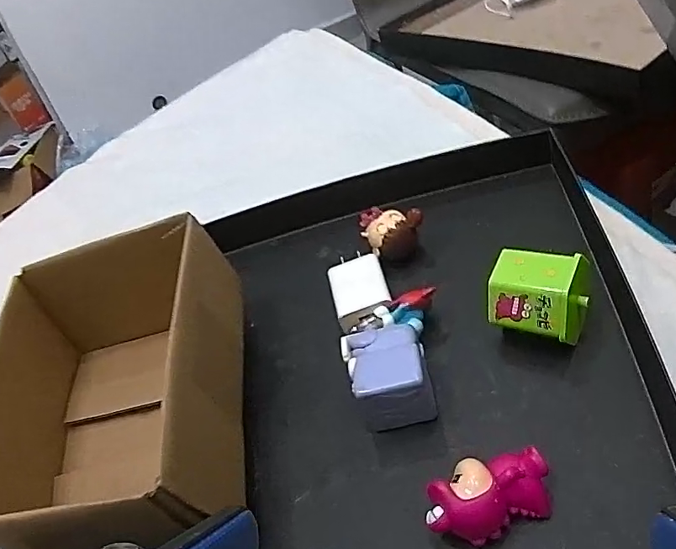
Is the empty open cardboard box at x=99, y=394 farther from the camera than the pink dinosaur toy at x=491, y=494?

yes

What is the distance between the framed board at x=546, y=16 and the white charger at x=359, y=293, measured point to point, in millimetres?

521 mm

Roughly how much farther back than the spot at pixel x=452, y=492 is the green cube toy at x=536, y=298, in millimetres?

50 mm

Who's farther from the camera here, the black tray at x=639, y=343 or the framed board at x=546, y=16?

the framed board

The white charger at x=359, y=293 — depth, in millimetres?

414 mm

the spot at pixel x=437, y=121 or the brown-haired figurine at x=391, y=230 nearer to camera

the brown-haired figurine at x=391, y=230

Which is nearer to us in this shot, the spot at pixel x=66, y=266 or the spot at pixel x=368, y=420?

the spot at pixel x=368, y=420

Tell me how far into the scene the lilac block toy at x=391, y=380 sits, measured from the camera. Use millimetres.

334 mm

